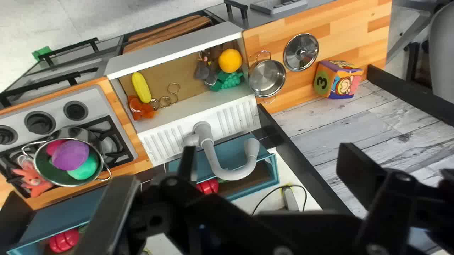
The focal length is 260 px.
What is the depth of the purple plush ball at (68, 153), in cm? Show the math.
Physical span ≈ 5.7 cm
Opposite edges: (60, 145), (80, 165)
Apparent span = √((80 − 60)² + (165 − 145)²) = 28 px
Distance = focal length × physical span / apparent span = 260 × 5.7 / 28 = 52.9 cm
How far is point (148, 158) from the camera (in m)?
0.666
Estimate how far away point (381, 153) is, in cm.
51.8
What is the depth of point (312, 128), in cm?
62.1
